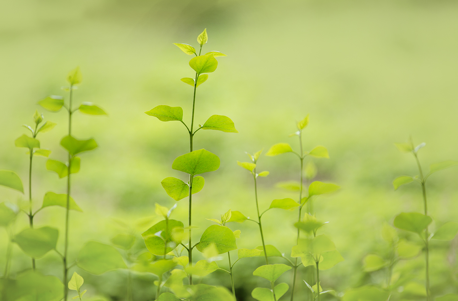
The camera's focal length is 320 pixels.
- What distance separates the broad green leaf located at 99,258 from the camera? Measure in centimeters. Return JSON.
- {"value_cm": 26.6}
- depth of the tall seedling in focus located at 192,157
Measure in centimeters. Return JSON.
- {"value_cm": 28.0}
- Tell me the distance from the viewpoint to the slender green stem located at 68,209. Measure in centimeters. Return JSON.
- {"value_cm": 27.0}
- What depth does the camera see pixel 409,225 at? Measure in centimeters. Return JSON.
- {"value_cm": 30.2}
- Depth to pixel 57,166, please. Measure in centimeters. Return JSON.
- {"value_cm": 29.6}
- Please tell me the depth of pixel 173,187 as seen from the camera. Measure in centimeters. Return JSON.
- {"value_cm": 29.8}
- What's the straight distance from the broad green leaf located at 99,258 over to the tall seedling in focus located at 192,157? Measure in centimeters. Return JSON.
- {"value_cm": 11.3}
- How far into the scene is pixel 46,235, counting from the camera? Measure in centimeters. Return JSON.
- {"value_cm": 25.5}
